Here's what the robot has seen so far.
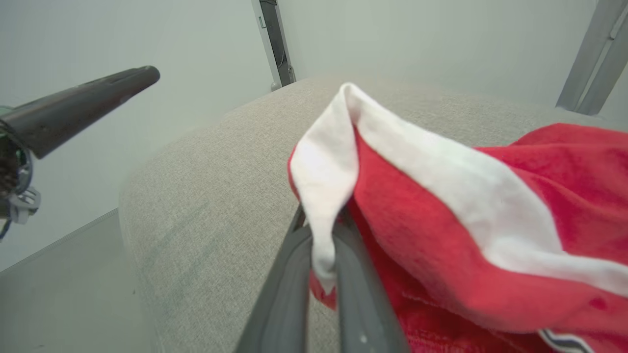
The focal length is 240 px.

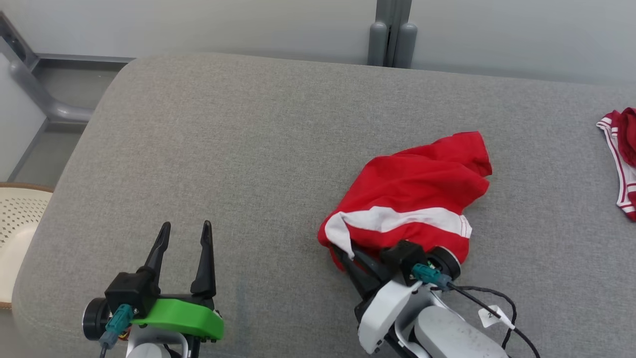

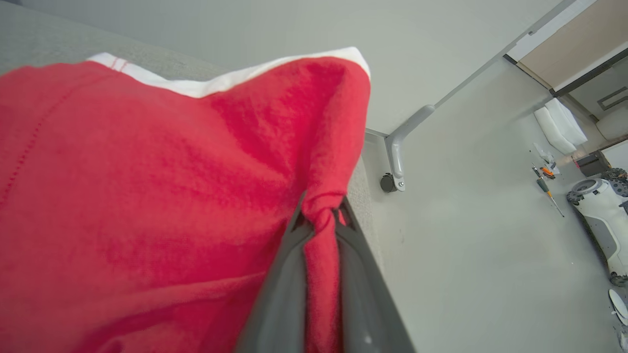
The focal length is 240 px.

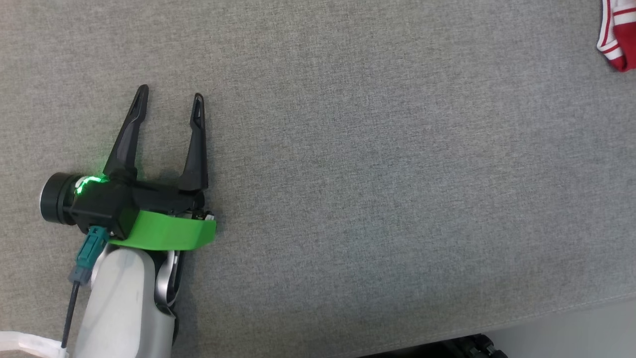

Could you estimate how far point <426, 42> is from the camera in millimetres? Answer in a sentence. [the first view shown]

I'd estimate 643 mm.

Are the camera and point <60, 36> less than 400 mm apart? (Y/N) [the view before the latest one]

Y

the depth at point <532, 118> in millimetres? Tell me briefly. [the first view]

296 mm, roughly.

